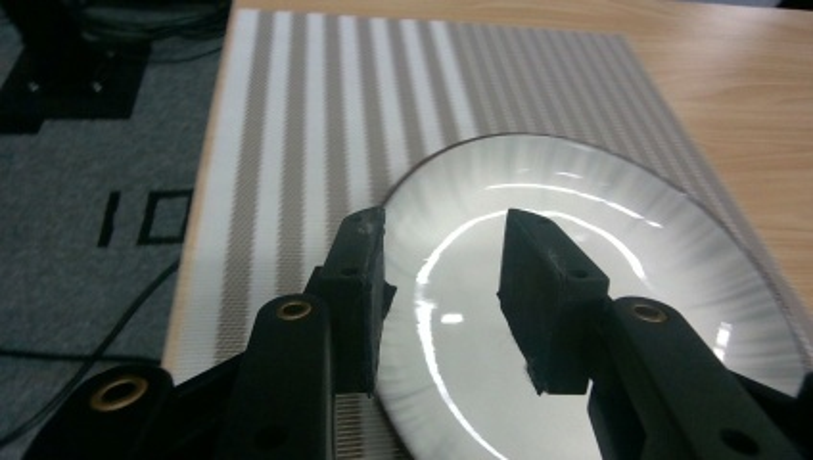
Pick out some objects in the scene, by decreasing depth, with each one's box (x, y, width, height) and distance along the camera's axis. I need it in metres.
1. striped placemat: [165, 10, 646, 448], 0.245 m
2. white plate: [378, 134, 425, 326], 0.164 m

